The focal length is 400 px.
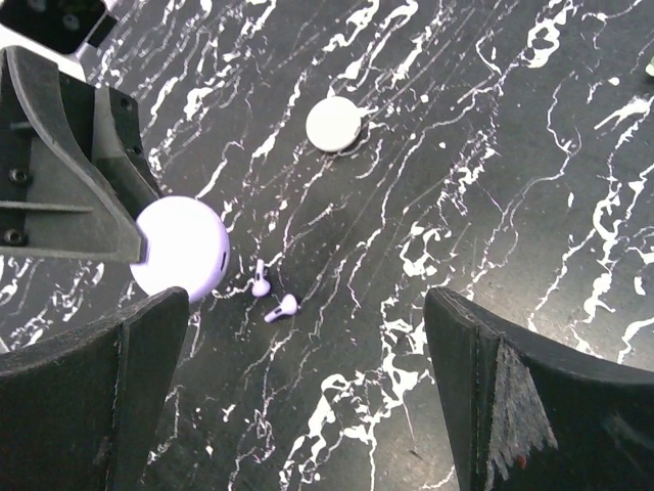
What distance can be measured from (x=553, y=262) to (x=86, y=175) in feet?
0.926

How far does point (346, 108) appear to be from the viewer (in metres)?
0.350

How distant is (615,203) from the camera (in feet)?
0.877

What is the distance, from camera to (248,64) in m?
0.434

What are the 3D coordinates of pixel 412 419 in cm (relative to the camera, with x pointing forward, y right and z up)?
(28.0, 5.9, -11.9)

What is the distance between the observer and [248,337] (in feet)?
1.137

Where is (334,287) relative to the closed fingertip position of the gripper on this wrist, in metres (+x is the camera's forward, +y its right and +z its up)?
(0.179, 0.014, -0.015)

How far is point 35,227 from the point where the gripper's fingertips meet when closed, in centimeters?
14.1

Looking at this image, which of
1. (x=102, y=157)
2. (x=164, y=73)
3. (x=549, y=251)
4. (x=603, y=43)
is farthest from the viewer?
(x=164, y=73)

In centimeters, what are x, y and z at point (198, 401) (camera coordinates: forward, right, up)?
(34.9, -11.3, -13.3)

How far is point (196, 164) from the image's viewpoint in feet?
1.394

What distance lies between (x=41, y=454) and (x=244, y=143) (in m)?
0.367

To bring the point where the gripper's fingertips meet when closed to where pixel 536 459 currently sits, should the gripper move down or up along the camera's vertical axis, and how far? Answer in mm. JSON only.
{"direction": "down", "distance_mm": 22}

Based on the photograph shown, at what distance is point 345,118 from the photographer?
349mm

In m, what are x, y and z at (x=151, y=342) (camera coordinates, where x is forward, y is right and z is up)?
(0.115, -0.051, -0.027)

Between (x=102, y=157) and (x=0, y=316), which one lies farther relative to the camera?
(x=0, y=316)

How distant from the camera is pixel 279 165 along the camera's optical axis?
0.382 metres

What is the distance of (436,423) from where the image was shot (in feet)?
0.898

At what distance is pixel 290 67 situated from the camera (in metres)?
0.410

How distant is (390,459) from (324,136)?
263 millimetres

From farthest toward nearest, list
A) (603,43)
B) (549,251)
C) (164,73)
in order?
1. (164,73)
2. (603,43)
3. (549,251)

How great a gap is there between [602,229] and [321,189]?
0.214 meters

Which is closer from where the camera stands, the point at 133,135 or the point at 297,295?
the point at 133,135

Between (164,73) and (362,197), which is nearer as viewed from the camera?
(362,197)

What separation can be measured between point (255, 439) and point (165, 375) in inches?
8.87

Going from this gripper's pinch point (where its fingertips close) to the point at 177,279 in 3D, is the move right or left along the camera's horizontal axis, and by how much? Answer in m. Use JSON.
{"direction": "left", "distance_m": 0.058}

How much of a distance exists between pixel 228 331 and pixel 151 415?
24.6 cm
